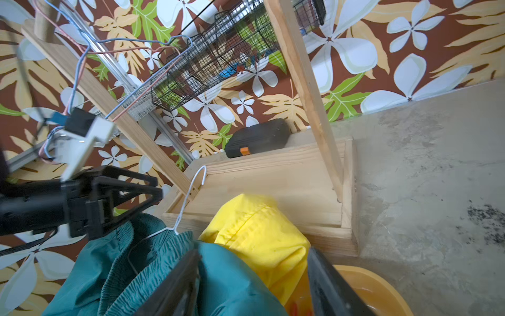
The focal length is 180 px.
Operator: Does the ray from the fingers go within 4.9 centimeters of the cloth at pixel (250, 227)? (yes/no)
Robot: No
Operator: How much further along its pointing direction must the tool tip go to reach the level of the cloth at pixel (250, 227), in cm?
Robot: 10.8 centimeters
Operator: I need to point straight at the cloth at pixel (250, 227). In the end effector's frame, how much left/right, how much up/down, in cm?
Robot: Left 0.3 centimeters, down 9.4 centimeters
